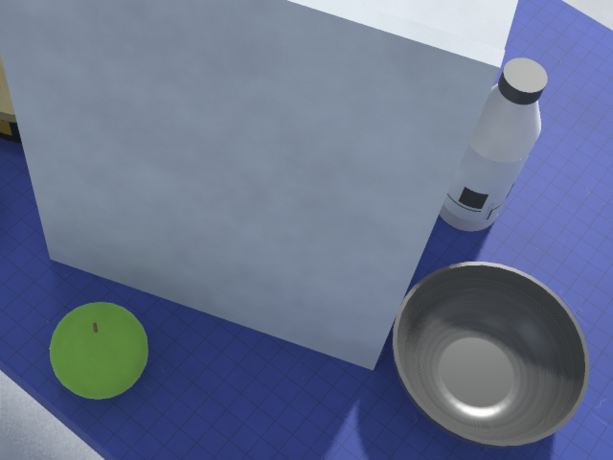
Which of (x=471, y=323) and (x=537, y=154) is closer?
(x=471, y=323)

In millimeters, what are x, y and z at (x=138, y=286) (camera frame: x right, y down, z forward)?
(-122, 41, 692)

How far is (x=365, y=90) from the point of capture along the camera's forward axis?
0.45 meters

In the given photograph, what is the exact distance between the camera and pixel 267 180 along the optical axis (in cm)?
53.1

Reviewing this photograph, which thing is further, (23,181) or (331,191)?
(23,181)

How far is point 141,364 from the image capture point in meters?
0.63

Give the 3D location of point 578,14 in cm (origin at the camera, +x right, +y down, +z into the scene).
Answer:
(25.6, -20.2, 89.5)

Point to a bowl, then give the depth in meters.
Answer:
(489, 355), 0.695 meters

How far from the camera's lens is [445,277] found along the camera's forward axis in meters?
0.69

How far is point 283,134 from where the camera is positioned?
1.616 ft

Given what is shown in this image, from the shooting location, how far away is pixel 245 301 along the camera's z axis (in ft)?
2.16

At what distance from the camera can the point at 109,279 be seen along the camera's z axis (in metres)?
0.70

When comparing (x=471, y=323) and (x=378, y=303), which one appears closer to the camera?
(x=378, y=303)

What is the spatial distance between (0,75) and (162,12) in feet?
1.12

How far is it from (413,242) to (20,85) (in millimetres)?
236

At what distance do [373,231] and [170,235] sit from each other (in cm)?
14.8

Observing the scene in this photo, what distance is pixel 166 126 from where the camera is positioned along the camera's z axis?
0.52 m

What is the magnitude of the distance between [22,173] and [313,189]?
310 millimetres
